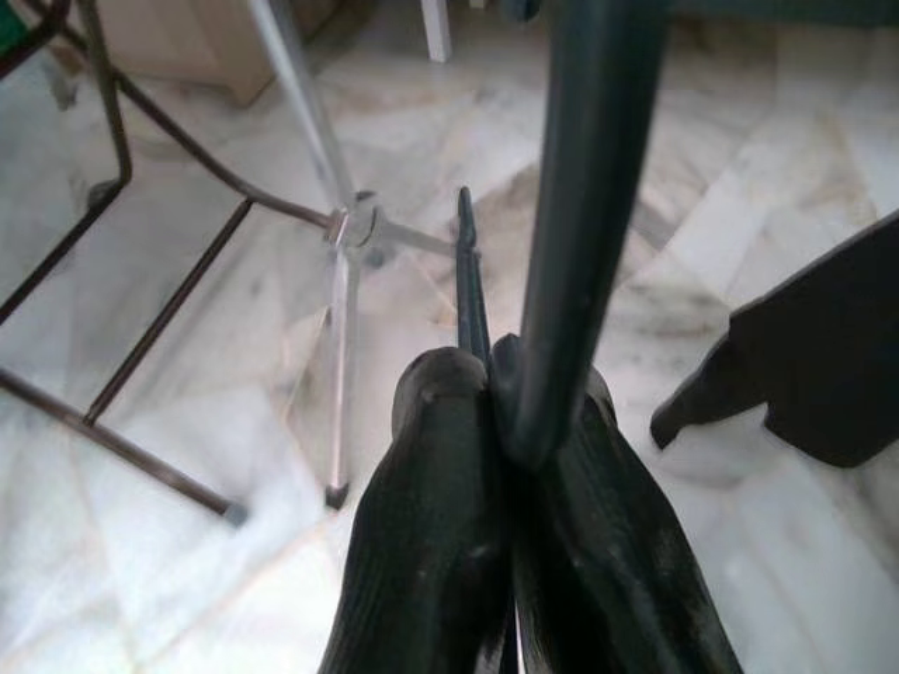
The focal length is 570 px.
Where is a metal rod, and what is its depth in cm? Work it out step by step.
Pixel: (226, 232)
Endpoints: (86, 423), (251, 201)
Span in pixels = sqrt((251 - 86)^2 + (423 - 201)^2) = 277 px
Actual span ≈ 39.0 cm
Distance from the camera = focal length * actual span / span in pixels = 570 * 39.0 / 277 = 80.3 cm
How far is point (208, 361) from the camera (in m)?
0.84
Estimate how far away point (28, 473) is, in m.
0.79
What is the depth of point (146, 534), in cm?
72.0
